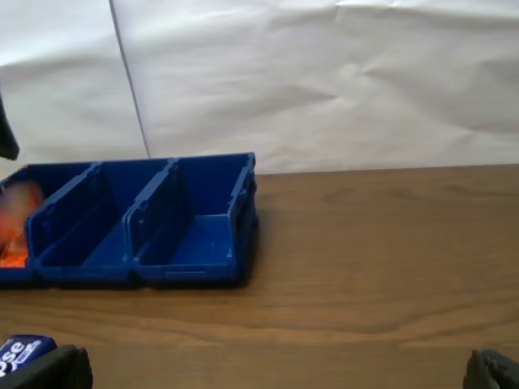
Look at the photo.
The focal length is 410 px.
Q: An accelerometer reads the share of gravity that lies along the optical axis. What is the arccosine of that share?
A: 64°
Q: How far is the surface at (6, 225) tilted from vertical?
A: 5°
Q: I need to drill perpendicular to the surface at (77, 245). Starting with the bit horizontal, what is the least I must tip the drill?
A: 4°
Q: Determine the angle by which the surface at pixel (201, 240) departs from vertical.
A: 90°
